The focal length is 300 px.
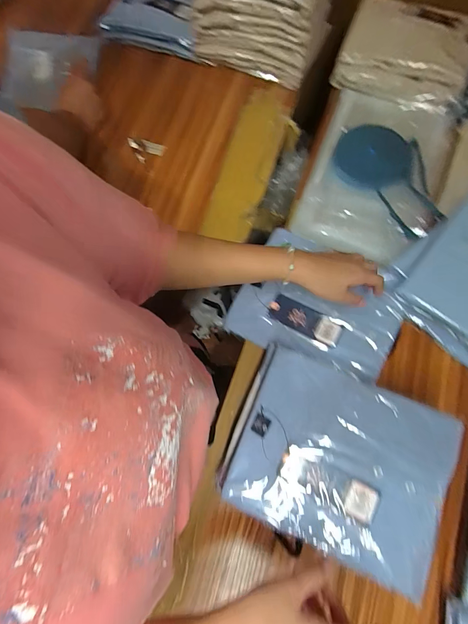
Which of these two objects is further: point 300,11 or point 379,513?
point 300,11

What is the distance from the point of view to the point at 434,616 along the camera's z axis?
1.255ft

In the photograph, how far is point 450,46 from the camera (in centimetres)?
64.2

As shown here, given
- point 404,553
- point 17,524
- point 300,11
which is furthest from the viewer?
point 300,11

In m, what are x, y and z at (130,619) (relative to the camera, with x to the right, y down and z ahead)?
(-0.068, 0.203, 0.199)

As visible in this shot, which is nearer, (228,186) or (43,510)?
(43,510)

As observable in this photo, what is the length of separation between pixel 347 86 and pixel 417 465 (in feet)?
2.423

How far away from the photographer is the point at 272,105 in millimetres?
666

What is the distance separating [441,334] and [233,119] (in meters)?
0.613

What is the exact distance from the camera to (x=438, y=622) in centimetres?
38.1

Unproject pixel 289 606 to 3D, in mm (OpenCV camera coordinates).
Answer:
(51, 271, 278)

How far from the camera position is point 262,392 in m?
0.429

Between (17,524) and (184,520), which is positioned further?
(184,520)

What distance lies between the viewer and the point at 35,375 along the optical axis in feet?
0.488

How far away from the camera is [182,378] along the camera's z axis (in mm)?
231

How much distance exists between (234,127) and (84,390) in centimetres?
68.8

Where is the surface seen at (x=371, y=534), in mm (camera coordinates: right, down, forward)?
(159, 258, 349)

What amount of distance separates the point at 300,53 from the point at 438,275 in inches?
21.00

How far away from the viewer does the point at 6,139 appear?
159 mm

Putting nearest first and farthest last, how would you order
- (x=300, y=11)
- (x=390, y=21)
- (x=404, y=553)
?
(x=404, y=553) → (x=300, y=11) → (x=390, y=21)

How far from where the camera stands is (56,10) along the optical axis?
3.040ft

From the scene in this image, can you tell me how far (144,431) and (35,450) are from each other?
0.062 meters

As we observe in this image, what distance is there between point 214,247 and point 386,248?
1.128 ft
